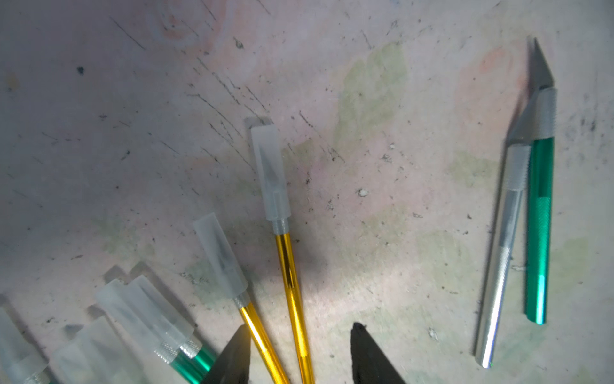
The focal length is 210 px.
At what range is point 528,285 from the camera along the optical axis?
0.116 m

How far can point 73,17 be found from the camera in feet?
0.300

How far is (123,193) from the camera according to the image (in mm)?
105

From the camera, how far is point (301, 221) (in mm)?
110

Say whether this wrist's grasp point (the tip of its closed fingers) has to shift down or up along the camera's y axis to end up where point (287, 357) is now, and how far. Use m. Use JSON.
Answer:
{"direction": "down", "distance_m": 0.032}

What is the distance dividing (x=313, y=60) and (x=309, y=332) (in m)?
0.130

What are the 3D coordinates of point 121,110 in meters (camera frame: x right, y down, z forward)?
(-0.082, -0.040, 0.098)

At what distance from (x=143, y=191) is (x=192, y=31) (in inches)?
2.83

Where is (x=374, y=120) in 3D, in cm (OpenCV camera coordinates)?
(3.5, -3.7, 10.2)

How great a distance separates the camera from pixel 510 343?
4.92 inches

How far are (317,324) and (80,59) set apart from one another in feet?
0.536

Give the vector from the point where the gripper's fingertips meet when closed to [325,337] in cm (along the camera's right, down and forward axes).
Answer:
(1.4, 2.0, 2.6)

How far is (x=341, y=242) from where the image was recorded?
112 millimetres

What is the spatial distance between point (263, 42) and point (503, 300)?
6.96 inches

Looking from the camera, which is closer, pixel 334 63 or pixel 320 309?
pixel 334 63

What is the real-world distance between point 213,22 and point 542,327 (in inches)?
8.97

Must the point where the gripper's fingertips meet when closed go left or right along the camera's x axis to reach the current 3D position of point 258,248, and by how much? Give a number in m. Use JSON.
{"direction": "left", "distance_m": 0.022}

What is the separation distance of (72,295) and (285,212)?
0.400 feet

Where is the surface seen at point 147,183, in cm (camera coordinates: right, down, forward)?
(-7.4, -0.9, 10.4)

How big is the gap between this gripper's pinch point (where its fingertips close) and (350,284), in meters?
0.035

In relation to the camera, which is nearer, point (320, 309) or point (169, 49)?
point (169, 49)

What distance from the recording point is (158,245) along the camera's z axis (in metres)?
0.110

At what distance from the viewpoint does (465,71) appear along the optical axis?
9.9cm

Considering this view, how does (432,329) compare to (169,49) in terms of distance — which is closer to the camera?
(169,49)

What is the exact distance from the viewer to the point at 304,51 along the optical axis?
96mm
